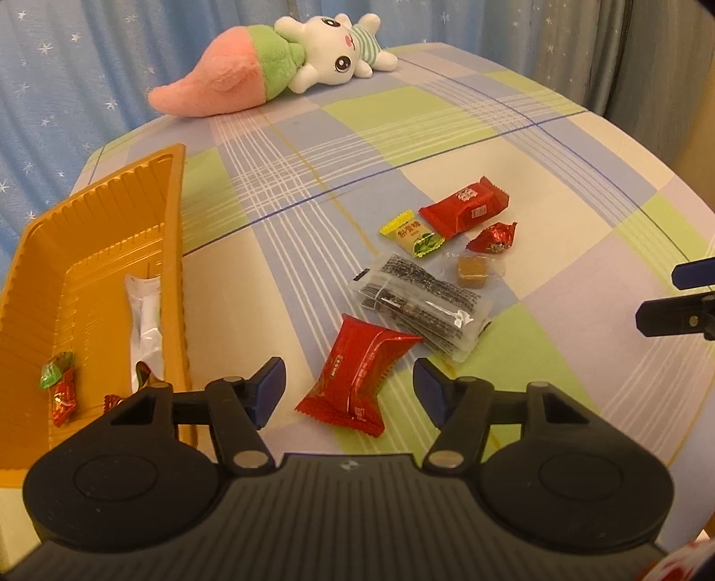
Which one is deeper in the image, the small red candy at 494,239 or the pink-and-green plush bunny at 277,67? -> pink-and-green plush bunny
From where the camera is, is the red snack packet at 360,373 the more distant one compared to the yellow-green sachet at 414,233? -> No
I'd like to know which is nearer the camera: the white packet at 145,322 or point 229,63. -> white packet at 145,322
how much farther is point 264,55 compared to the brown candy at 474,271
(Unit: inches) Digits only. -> 5.4
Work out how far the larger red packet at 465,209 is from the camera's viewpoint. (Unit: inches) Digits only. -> 9.2
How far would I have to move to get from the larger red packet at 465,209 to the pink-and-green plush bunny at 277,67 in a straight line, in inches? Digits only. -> 13.0
